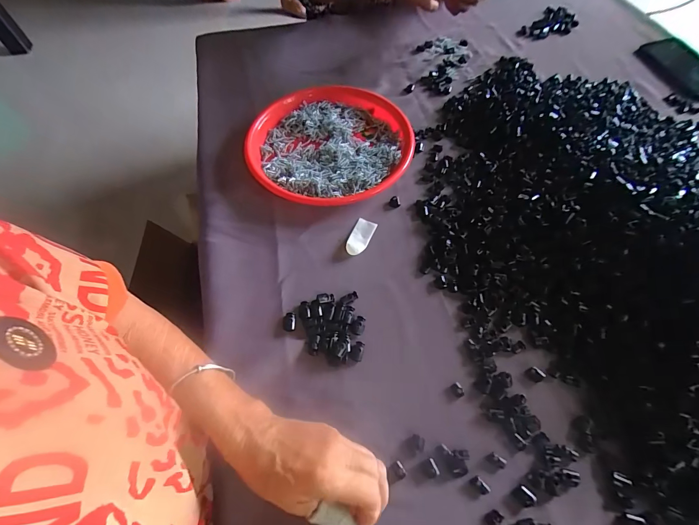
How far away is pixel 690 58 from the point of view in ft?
1.880

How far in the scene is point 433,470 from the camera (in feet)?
0.985

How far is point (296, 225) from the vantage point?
17.22 inches

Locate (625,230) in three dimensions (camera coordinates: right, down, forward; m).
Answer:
(0.291, -0.034, 0.348)

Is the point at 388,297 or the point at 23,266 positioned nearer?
the point at 23,266

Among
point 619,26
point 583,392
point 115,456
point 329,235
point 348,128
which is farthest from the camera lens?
point 619,26

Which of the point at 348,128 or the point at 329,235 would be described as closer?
the point at 329,235

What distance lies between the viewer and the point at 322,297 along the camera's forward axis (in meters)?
0.378

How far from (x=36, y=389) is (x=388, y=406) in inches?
10.54

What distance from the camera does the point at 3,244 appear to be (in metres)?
0.203

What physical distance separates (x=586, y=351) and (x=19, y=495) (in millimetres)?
440

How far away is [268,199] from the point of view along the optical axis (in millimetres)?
469

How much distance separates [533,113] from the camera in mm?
471

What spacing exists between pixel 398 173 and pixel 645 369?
0.334 meters

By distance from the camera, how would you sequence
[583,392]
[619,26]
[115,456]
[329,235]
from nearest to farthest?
[115,456] < [583,392] < [329,235] < [619,26]

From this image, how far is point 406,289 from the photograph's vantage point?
39.3 centimetres

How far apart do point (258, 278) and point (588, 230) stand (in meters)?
0.381

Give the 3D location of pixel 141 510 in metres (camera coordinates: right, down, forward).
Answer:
(-0.134, 0.160, 0.213)

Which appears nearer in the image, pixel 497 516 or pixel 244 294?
pixel 497 516

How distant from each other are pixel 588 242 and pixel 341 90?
409 mm

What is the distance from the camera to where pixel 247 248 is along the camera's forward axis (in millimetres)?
426

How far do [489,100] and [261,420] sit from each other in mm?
539

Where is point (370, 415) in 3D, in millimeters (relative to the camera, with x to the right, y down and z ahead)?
(21, 151, 327)
